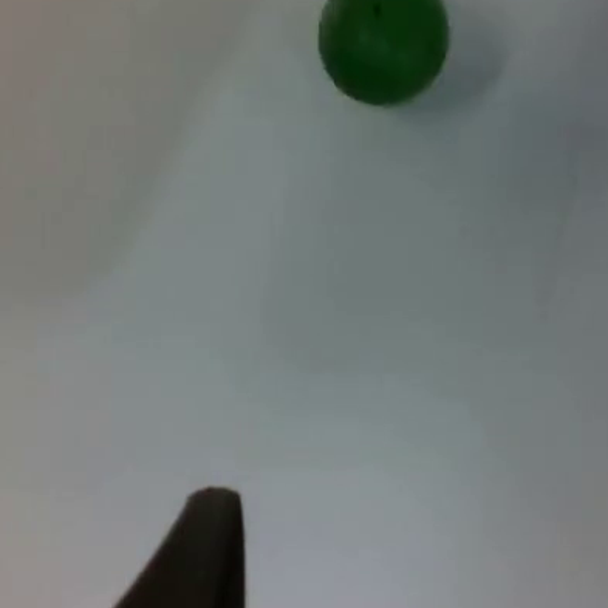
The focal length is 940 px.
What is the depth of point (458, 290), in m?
0.328
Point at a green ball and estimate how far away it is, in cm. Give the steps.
Location: (385, 25)
Endpoints: (319, 35), (449, 35)
Size in pixels = 449 - 319 = 130 px
Real size ≈ 4.3 cm
Distance = focal length * real size / size in pixels = 940 * 4.3 / 130 = 31.1 cm
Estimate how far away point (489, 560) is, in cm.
31.8
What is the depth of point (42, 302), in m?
0.344
